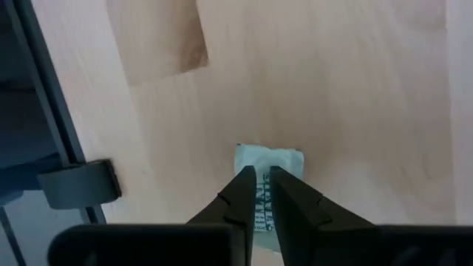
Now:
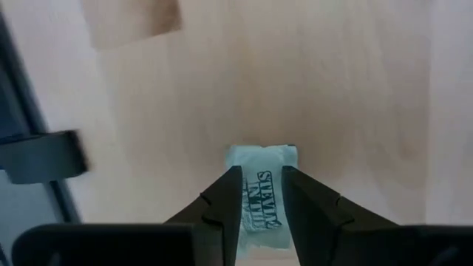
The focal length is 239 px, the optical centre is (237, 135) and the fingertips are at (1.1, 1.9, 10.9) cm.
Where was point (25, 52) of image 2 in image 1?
[66, 88]
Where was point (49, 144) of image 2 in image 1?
[86, 173]
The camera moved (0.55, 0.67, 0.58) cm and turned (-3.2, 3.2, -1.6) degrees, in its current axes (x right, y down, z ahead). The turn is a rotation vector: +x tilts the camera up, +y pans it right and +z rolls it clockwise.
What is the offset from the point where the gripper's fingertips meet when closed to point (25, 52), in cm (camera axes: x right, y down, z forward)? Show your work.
Match in image 1: (66, 88)
Lens distortion: small
Without the rotation = (66, 88) rotated by (3.2, -3.2, 1.6) degrees = (44, 66)
Shift in x = 44 - 25 = 19 px
Pixels from centre = 44 - 237 = -193 px
Depth = (focal length × move right - pixels from centre × move ahead) / shift = (239 × 0.55 - (-193) × 0.58) / 19 = (131.45 - (-111.94)) / 19 = 243.39 / 19 = 12.8 cm
Right of the camera ≈ -11.5 cm
Down from the camera ≈ -4.5 cm
From the fingertips = (right, down, depth) - fingertips = (-11.5, -4.5, 12.8) - (1.1, 1.9, 10.9) = (-12.6, -6.4, 1.9) cm
Would closing now pinch that exact spot? no
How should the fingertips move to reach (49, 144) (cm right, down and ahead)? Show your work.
Match in image 1: (86, 173)
Lens distortion: small
Without the rotation = (86, 173) rotated by (3.2, -3.2, 1.6) degrees = (67, 156)
Shift in x = 67 - 49 = 18 px
Pixels from centre = 67 - 237 = -170 px
Depth = (focal length × move right - pixels from centre × move ahead) / shift = (239 × 0.55 - (-170) × 0.58) / 18 = (131.45 - (-98.6)) / 18 = 230.05 / 18 = 12.8 cm
Right of the camera = (x - centre x) × depth / focal length = (49 - 237) × 12.8 / 239 = -10.1 cm
Down from the camera = (y - centre y) × depth / focal length = (144 - 135) × 12.8 / 239 = 0.5 cm
From the fingertips = (right, down, depth) - fingertips = (-10.1, 0.5, 12.8) - (1.1, 1.9, 10.9) = (-11.2, -1.4, 1.9) cm
Would closing now pinch that exact spot? no
